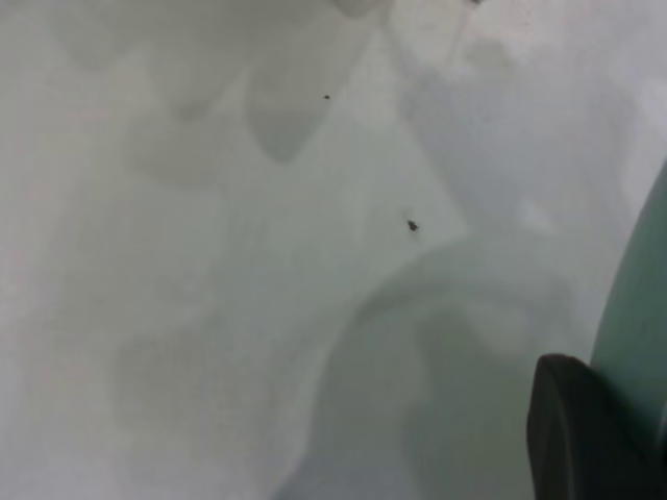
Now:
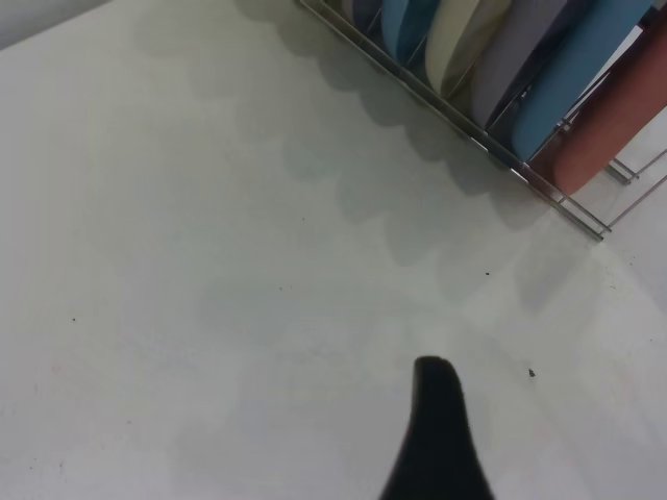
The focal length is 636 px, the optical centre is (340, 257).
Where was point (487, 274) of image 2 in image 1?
[328, 99]
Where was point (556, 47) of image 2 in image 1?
out of view
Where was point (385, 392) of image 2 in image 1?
[198, 328]
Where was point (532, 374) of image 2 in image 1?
[413, 226]
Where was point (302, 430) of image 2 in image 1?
[68, 439]
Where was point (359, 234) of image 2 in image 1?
[109, 92]
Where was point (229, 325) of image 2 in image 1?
out of view
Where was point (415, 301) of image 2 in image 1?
[223, 173]
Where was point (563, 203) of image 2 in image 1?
out of view
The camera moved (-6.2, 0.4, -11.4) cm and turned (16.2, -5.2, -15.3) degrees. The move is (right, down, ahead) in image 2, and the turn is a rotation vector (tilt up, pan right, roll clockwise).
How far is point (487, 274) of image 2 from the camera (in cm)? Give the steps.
Match in image 1: (328, 99)
Lens distortion: small
With the camera's turn undone = (328, 99) rotated by (-16.2, 5.2, 15.3) degrees = (403, 290)
Parallax in x = 403 − 487 = -84 px
Pixels from centre = 403 − 340 = 63 px
Depth = (focal length × move right − pixels from centre × move ahead) / parallax = (636 × (-6.2) − 63 × (-11.4)) / (-84) = (-3943.2 − (-718.2)) / (-84) = -3225 / (-84) = 38.4 cm
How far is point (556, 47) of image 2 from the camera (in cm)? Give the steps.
Match in image 1: out of view, so can't triangulate
Depth ≈ 35.3 cm
